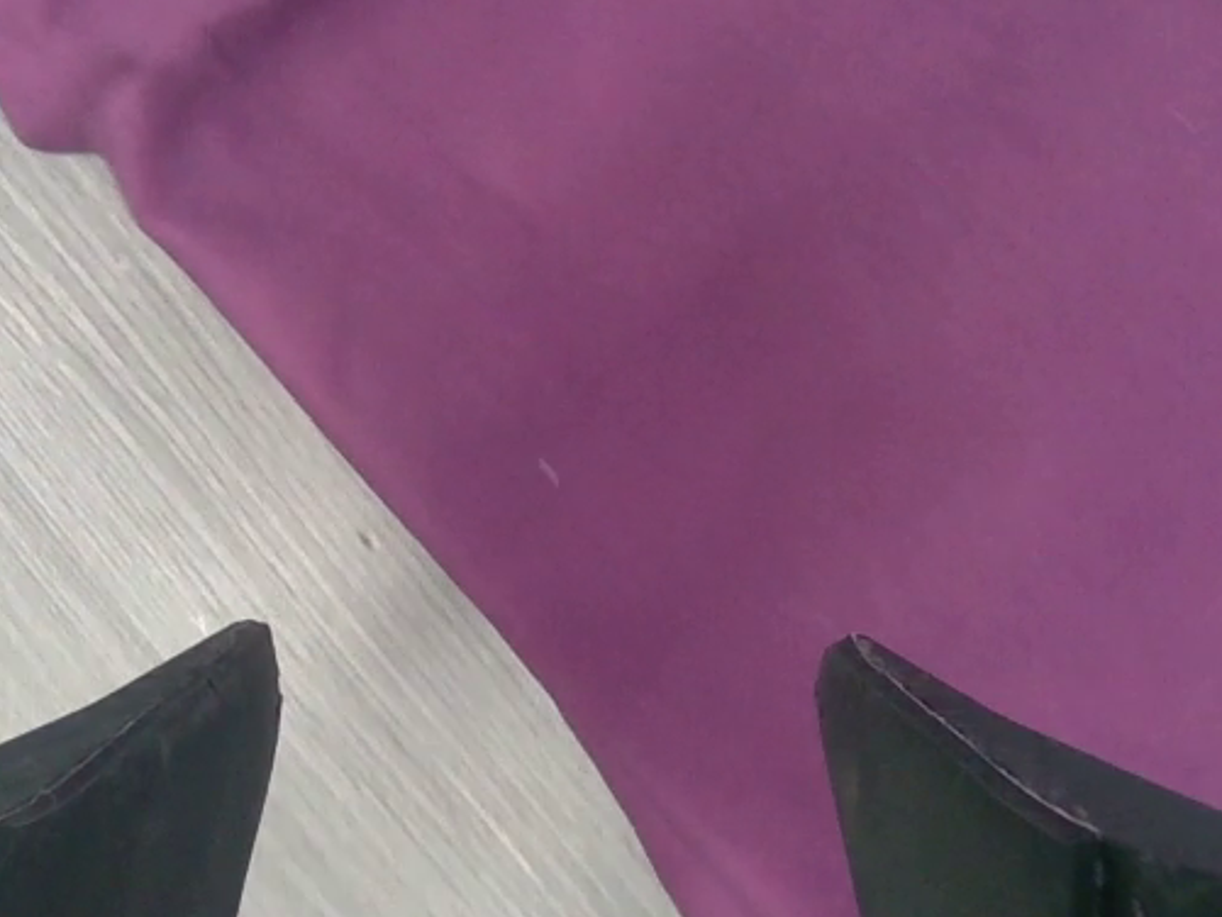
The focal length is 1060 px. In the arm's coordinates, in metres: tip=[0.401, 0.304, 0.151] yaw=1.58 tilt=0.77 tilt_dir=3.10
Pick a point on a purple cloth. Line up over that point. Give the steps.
Purple cloth: at (969, 296)
Going straight down, the gripper lands at: (533, 586)
Offset right in the picture ≈ 0.088 m
Offset up in the picture ≈ 0.058 m
Picture right, in the arm's axes = (cos(yaw), sin(yaw)) = (cos(1.58), sin(1.58)) = (-0.009, 1.000)
Picture up, in the arm's axes = (-sin(yaw), cos(yaw)) = (-1.000, -0.009)
Move = offset right * picture right + offset up * picture up = 0.088 * (-0.009, 1.000) + 0.058 * (-1.000, -0.009) = (-0.059, 0.087) m
New position = tip + move = (0.401, 0.304) + (-0.059, 0.087) = (0.342, 0.391) m
Length of the move = sqrt((-0.059)^2 + 0.087^2) = 0.105 m
Lined up already (within 0.02 m)? 0.105 >= 0.02, so no
